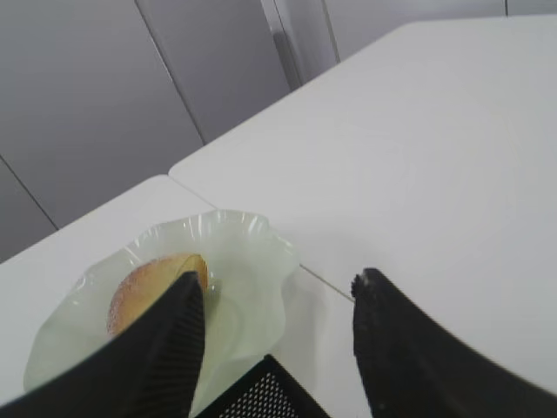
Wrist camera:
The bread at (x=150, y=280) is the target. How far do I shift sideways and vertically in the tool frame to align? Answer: 101 mm left, then 141 mm down
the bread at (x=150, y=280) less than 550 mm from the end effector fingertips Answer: yes
